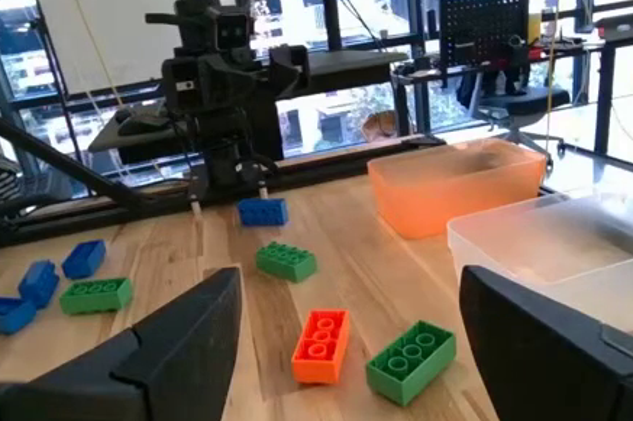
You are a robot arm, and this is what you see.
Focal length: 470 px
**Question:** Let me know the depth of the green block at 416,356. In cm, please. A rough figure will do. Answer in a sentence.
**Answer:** Along the camera's viewing axis, the green block at 416,356 is 33 cm out.

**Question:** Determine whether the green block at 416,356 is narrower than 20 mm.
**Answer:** no

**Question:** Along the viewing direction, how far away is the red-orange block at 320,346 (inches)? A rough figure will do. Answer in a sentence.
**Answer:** The distance between the lens and the red-orange block at 320,346 is 14 in.

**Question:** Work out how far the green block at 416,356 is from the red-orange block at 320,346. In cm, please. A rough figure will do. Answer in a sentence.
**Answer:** The Euclidean distance from the green block at 416,356 to the red-orange block at 320,346 measures 7 cm.

